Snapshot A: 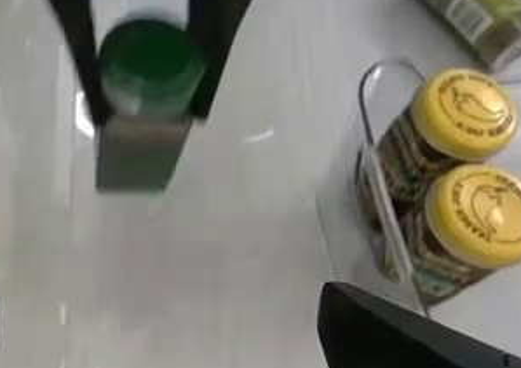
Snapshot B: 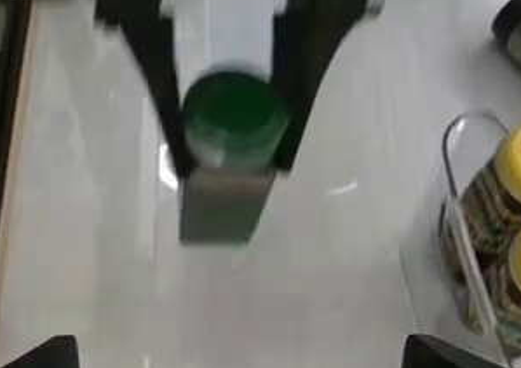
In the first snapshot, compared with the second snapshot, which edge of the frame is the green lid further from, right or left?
Right
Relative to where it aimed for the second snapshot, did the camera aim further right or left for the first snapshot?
Right
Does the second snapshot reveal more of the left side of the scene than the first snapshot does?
Yes
